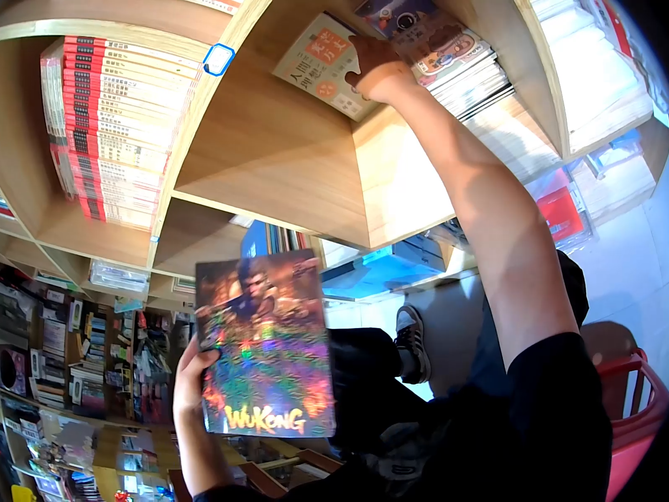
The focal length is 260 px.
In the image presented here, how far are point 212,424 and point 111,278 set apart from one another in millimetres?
584

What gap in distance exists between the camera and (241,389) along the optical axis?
29.2 cm

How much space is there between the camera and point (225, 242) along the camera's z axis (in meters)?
0.723

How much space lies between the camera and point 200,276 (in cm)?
33.3

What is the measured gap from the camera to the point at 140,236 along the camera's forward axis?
53.8 cm

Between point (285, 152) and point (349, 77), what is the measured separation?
0.595 feet

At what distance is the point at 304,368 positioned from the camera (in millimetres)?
298

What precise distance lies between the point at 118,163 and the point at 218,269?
0.278m

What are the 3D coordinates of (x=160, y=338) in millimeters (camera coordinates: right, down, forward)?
(-1182, 610, 1398)

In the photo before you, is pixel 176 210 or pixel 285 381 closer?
pixel 285 381

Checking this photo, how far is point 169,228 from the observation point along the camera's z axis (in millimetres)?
578

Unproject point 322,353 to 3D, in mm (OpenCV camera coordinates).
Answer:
(-12, 127, 302)

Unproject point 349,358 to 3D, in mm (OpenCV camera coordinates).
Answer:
(37, 239, 539)

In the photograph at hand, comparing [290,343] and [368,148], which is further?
[368,148]

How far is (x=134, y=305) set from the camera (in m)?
1.013

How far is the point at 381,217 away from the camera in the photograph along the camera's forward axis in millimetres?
493

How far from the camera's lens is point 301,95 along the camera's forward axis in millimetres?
538

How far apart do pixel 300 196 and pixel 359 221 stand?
140 millimetres

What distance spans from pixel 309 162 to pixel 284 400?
407 mm

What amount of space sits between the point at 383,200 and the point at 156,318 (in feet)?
5.458
